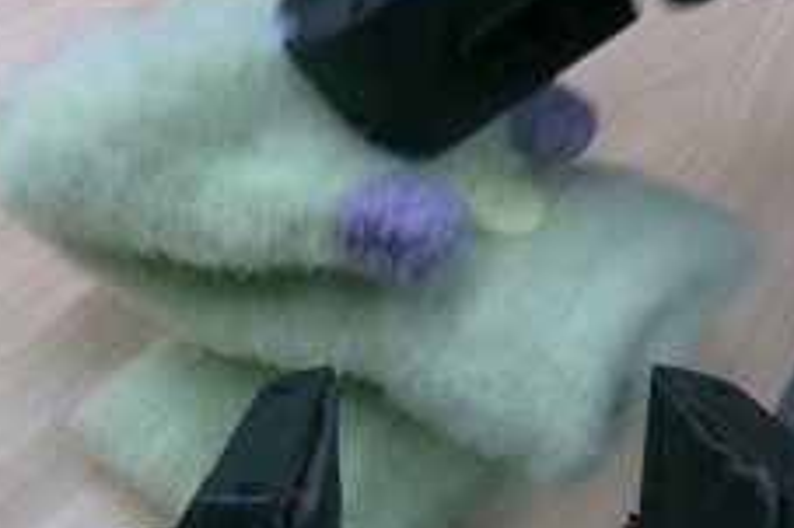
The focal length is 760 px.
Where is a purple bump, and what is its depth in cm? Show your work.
Position in the image: (400, 215)
Endpoints: (337, 229), (463, 229)
Span in pixels = 463 − 337 = 126 px
Real span ≈ 1.6 cm
Distance from the camera = focal length × real span ÷ span in pixels = 760 × 1.6 ÷ 126 = 9.7 cm
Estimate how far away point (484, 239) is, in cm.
10.7
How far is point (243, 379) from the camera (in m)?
0.13
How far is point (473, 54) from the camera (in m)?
0.09
